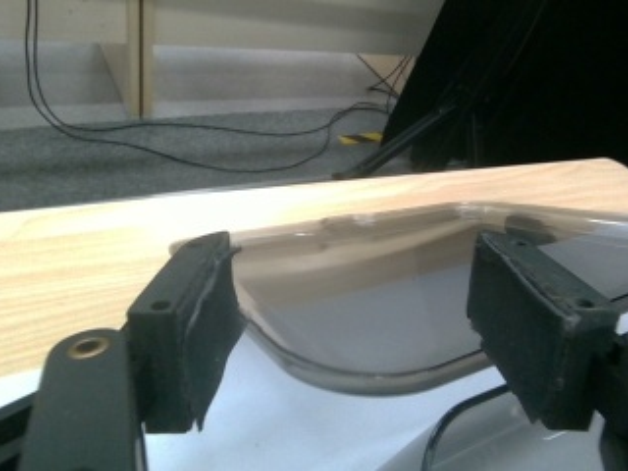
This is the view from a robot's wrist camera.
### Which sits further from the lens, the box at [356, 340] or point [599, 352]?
box at [356, 340]

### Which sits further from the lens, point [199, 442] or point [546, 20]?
point [546, 20]

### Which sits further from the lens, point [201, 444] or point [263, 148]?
point [263, 148]

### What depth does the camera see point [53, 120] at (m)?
1.207

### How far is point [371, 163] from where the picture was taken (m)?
1.401

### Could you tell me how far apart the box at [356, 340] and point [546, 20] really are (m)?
1.258

